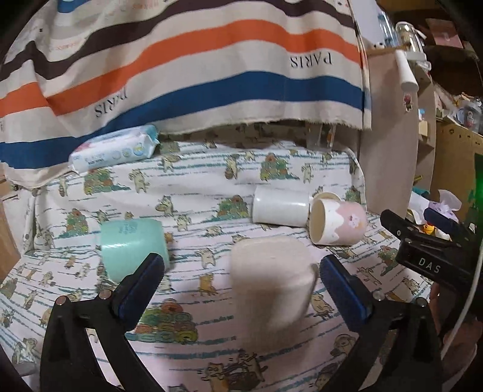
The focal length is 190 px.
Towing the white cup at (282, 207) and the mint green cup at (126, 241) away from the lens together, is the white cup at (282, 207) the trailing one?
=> no
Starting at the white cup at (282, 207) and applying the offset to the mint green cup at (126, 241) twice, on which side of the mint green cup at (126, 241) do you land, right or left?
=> left
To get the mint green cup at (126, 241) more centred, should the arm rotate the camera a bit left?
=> yes
